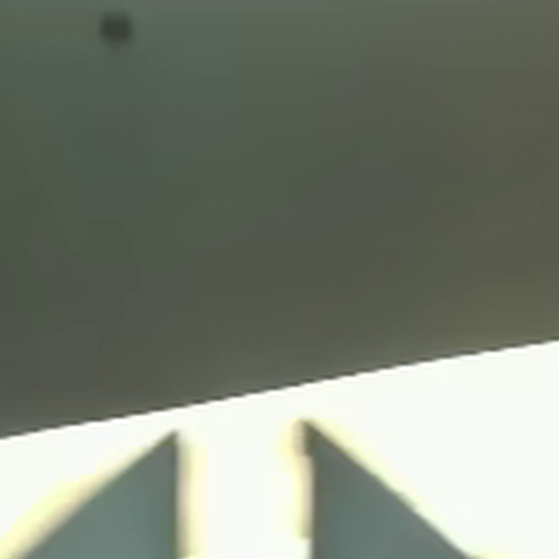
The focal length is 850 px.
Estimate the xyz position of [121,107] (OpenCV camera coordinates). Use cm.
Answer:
(-7.5, -8.2, 40.1)

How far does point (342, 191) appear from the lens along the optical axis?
1.311ft

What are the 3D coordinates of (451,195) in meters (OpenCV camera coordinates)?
(0.081, -0.040, 0.403)

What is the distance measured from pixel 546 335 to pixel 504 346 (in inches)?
0.80

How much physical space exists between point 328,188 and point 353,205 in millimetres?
14

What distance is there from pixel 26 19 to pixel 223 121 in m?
0.109

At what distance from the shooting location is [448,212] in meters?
0.401

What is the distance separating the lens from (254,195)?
1.299 feet

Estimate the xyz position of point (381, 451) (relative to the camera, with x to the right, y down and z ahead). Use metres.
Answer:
(0.045, 0.076, 0.374)

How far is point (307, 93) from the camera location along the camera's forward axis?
1.345ft

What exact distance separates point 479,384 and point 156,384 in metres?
0.145

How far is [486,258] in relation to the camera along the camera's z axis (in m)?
0.398

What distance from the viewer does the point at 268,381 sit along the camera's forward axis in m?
0.377

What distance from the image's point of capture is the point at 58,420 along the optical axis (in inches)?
14.38

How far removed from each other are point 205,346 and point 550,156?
188mm

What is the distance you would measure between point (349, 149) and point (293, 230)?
0.160 ft

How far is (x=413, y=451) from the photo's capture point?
0.374 m

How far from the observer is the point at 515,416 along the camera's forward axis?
38.2 centimetres
